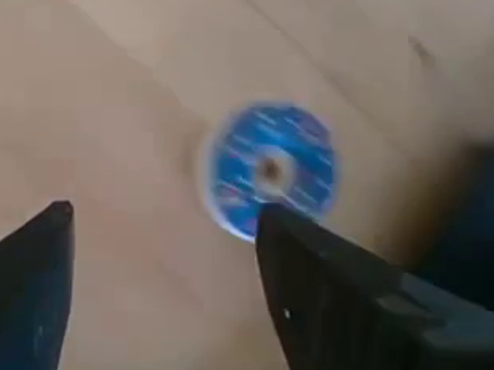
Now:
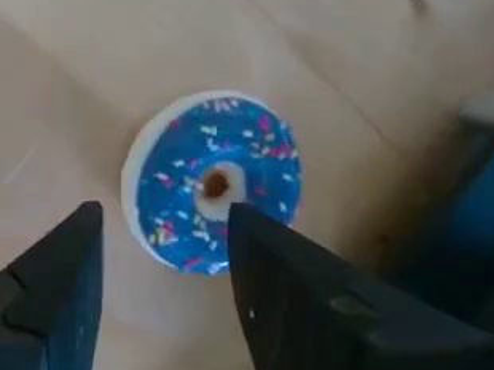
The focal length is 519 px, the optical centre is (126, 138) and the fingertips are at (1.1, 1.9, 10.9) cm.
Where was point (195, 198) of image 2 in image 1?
[255, 177]
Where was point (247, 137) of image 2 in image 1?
[295, 133]
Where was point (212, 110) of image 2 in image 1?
[267, 114]
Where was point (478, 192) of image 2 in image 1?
[489, 195]
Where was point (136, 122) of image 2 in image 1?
[209, 121]
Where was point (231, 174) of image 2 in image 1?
[283, 162]
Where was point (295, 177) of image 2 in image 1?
[334, 165]
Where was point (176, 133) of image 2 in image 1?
[239, 129]
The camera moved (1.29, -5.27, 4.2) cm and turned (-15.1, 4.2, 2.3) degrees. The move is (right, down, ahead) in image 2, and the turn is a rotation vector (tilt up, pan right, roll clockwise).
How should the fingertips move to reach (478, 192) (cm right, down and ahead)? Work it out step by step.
Match in image 1: (489, 195)
Lens distortion: small
Without the rotation = (489, 195) rotated by (15.1, -4.2, -2.3) degrees = (437, 44)
Parallax in y = 44 - 192 = -148 px
Pixels from centre = 44 - 138 = -94 px
Depth = (focal length × move down - pixels from centre × move ahead) / parallax = (519 × (-5.27) - (-94) × 4.2) / (-148) = (-2735.13 - (-394.8)) / (-148) = -2340.33 / (-148) = 15.8 cm
Right of the camera ≈ 10.9 cm
Down from the camera ≈ 1.6 cm
From the fingertips = (right, down, depth) - fingertips = (10.9, 1.6, 15.8) - (1.1, 1.9, 10.9) = (9.8, -0.3, 4.9) cm
Between the fingers? no
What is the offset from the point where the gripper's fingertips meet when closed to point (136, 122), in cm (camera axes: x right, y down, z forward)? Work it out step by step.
Match in image 1: (209, 121)
Lens distortion: small
Without the rotation = (209, 121) rotated by (15.1, -4.2, -2.3) degrees = (169, -22)
Parallax in y = -22 - 122 = -144 px
Pixels from centre = -22 - 138 = -160 px
Depth = (focal length × move down - pixels from centre × move ahead) / parallax = (519 × (-5.27) - (-160) × 4.2) / (-144) = (-2735.13 - (-672)) / (-144) = -2063.13 / (-144) = 14.3 cm
Right of the camera = (x - centre x) × depth / focal length = (136 - 126) × 14.3 / 519 = 0.3 cm
Down from the camera = (y - centre y) × depth / focal length = (122 - 138) × 14.3 / 519 = -0.4 cm
From the fingertips = (right, down, depth) - fingertips = (0.3, -0.4, 14.3) - (1.1, 1.9, 10.9) = (-0.8, -2.3, 3.4) cm
Between the fingers? no
